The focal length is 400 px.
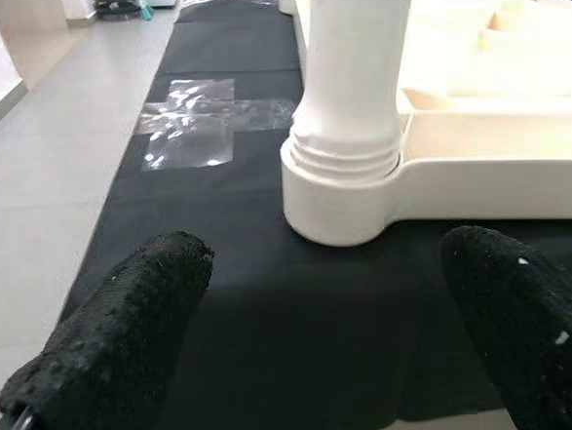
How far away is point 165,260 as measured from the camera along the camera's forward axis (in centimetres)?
7.9

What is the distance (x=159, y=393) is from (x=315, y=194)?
12.6 centimetres

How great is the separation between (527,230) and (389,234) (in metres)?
0.072

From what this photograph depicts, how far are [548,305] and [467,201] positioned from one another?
0.145 m

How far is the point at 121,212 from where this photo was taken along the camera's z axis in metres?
0.222

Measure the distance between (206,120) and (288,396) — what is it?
0.665 feet

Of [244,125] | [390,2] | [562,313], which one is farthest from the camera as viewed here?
[244,125]

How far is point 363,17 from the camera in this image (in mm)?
145

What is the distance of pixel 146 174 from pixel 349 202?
0.443 ft

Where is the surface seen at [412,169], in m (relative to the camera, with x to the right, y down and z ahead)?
(0.059, -0.021, 0.185)

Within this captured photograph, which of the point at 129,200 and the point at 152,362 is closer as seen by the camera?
the point at 152,362

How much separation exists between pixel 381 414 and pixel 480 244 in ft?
0.602

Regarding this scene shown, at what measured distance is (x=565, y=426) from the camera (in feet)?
0.195

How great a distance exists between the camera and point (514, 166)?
183 mm

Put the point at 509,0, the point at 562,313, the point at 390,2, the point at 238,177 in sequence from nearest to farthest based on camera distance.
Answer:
the point at 562,313 < the point at 390,2 < the point at 238,177 < the point at 509,0

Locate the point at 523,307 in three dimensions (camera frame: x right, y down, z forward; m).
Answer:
(0.040, 0.016, 0.068)

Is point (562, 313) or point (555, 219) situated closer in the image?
point (562, 313)

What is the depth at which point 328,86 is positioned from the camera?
163mm

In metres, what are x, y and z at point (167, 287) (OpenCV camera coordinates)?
(-0.022, 0.014, 0.076)

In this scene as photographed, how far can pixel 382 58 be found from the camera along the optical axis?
0.509ft

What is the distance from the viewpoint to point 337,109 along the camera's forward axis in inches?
6.56

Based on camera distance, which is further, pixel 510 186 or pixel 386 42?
pixel 510 186

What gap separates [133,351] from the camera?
0.207ft
